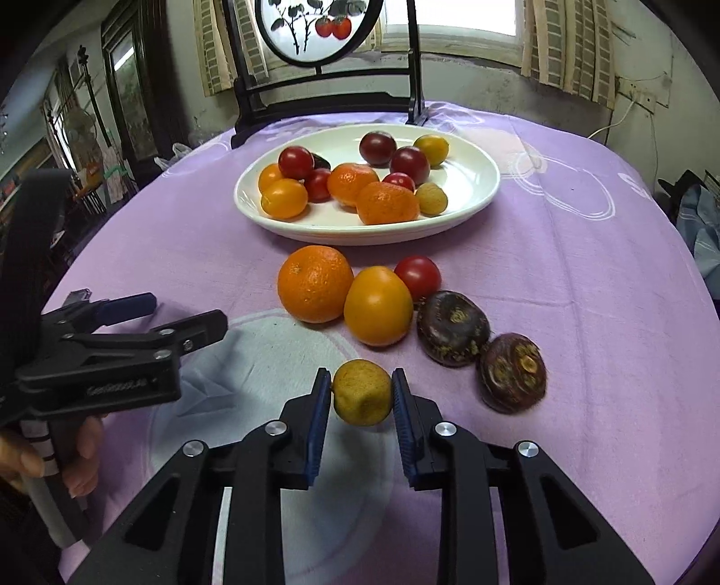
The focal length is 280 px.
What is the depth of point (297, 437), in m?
0.077
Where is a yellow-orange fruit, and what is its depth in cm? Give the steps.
Pixel: (378, 306)
Endpoints: (374, 347), (383, 266)
Size in pixels = sqrt((383 - 374)^2 + (347 - 266)^2) = 81 px
Real size: about 4.2 cm
Depth = focal length * real size / size in pixels = 280 * 4.2 / 81 = 14.5 cm
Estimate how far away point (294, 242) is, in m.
0.219
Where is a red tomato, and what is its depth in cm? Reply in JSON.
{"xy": [419, 276], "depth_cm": 15.6}
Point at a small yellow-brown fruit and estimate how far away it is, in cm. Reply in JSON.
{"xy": [362, 393], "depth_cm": 11.0}
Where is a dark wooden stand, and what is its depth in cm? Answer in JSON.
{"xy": [324, 106], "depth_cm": 40.6}
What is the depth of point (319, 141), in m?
0.312
